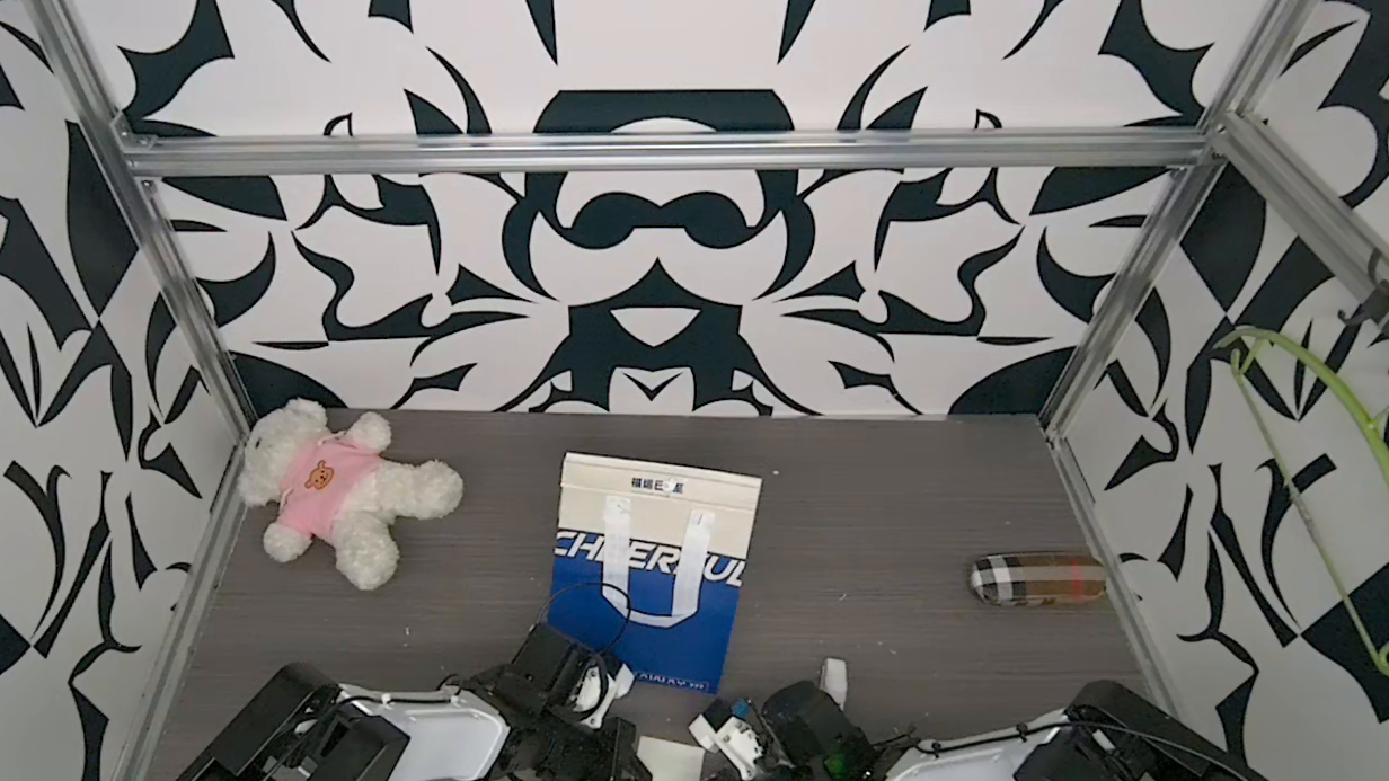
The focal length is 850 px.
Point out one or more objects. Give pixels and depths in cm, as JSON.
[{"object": "green clothes hanger", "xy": [1385, 657], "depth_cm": 71.2}]
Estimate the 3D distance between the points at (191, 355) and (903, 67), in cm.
93.2
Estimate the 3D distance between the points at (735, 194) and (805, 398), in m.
0.346
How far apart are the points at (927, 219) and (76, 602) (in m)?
1.049
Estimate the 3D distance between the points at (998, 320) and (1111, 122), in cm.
27.1
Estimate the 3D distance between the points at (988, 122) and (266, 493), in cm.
96.4
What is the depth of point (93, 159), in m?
0.925
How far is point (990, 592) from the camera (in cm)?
101.4
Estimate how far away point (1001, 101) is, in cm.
92.3
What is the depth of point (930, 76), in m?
0.898
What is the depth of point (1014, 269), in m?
1.091
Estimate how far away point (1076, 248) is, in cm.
105.5
